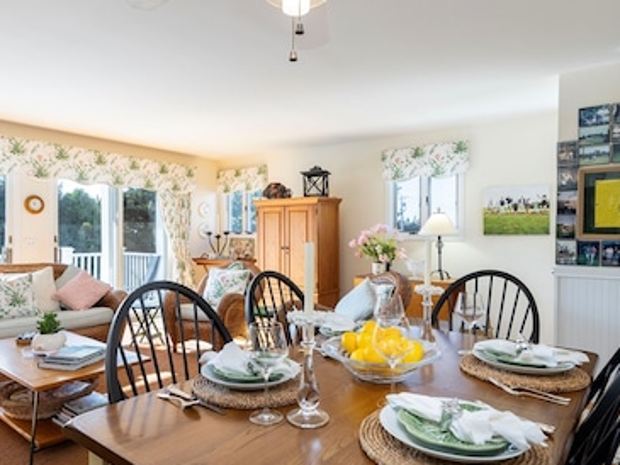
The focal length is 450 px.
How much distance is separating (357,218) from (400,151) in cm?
91

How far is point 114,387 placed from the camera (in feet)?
4.19

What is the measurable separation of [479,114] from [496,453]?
4.01m

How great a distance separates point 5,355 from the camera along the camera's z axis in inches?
105

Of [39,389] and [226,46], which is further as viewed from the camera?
[226,46]

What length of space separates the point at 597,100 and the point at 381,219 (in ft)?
8.07

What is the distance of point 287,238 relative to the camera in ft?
17.6

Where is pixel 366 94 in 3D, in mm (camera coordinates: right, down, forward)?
(438, -1118, 3707)

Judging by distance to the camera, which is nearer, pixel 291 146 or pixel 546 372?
pixel 546 372

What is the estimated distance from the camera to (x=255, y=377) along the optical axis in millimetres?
1209

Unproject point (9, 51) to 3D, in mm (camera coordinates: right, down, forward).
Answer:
(-1878, -1126, 2711)

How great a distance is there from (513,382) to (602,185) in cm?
241

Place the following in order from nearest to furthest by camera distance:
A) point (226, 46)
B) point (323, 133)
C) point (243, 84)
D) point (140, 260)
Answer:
point (226, 46) → point (243, 84) → point (323, 133) → point (140, 260)

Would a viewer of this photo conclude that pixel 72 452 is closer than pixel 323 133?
Yes

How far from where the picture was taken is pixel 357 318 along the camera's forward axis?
9.53 feet

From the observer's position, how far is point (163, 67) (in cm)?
301

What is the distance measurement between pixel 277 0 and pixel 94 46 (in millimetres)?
1890

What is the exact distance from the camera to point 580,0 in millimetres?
2324

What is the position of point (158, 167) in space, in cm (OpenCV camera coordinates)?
(-199, -85, 580)

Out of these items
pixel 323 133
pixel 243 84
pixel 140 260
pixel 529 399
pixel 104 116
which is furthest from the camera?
pixel 140 260

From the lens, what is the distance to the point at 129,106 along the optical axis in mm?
3878

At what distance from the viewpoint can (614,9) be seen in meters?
2.42

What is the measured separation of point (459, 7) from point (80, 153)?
4.28 metres
